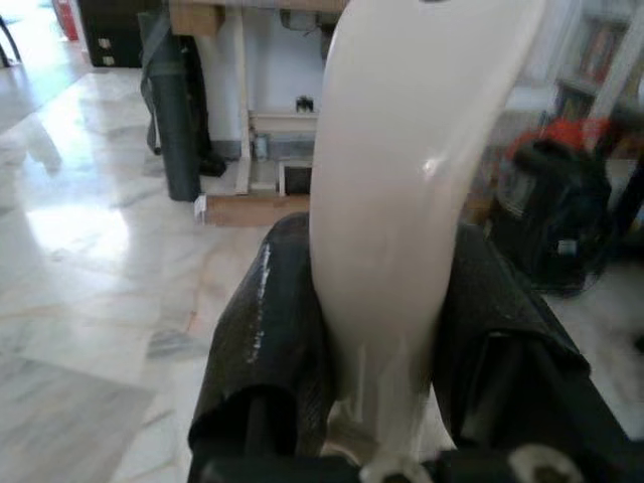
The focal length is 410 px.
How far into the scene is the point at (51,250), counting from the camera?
Around 1239 mm.
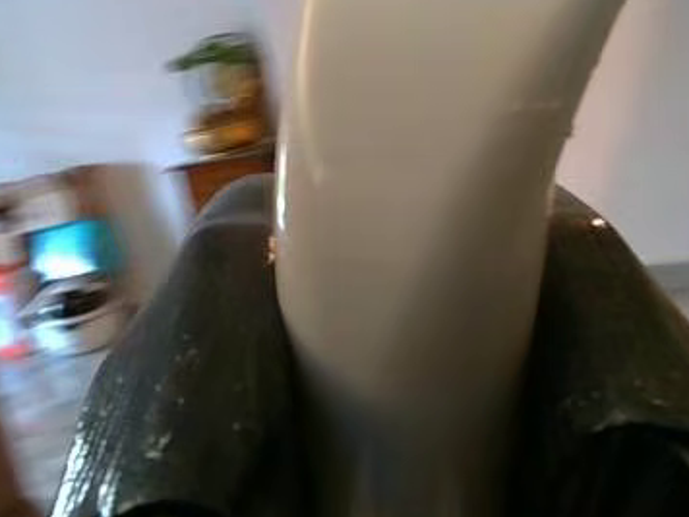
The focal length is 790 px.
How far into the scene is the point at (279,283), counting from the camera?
Around 63 mm.
